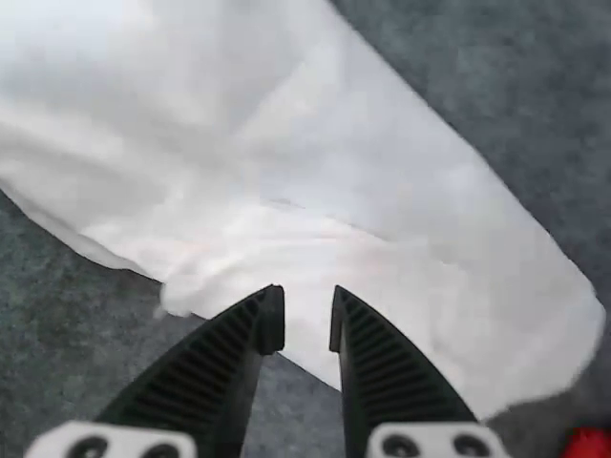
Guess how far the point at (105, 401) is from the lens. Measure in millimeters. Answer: approx. 214 millimeters
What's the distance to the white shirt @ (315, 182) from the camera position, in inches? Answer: approx. 7.5 inches
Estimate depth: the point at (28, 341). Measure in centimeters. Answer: approx. 20.2 centimeters
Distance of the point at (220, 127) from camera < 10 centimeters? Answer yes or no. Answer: no
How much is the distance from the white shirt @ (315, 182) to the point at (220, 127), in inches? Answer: approx. 1.8 inches
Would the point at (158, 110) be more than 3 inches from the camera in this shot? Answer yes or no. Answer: yes
